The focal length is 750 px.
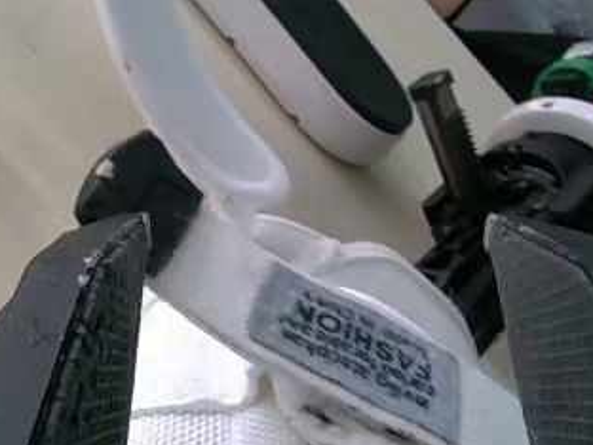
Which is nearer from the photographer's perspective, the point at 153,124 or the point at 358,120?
the point at 153,124

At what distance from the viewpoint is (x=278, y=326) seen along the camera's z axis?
0.129 metres

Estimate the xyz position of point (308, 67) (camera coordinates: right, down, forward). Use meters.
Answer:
(0.005, -0.066, 0.320)

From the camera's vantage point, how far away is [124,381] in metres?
0.088

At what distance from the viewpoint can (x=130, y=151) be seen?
12.9cm

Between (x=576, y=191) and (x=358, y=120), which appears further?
(x=358, y=120)

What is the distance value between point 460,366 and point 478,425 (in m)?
0.012

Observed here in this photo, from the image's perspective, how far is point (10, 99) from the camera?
21.0cm

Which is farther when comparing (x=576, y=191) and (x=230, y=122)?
(x=576, y=191)

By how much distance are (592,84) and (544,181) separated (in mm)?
45

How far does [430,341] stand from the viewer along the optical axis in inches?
5.83

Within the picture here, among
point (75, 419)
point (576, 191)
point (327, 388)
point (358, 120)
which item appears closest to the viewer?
point (75, 419)

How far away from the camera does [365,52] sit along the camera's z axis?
364 millimetres

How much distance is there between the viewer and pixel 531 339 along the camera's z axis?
3.70 inches

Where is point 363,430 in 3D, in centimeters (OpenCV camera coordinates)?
(1.1, 3.6, 13.2)

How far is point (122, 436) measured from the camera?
86 millimetres

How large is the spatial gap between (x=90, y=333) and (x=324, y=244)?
0.108 meters

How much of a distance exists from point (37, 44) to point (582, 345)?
0.661 feet

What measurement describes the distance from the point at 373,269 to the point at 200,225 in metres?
0.059

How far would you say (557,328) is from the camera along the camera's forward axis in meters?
0.085

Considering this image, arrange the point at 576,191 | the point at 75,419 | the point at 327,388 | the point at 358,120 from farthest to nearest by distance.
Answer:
the point at 358,120, the point at 576,191, the point at 327,388, the point at 75,419

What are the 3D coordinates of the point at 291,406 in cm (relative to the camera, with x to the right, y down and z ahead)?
(-0.1, 3.1, 13.1)
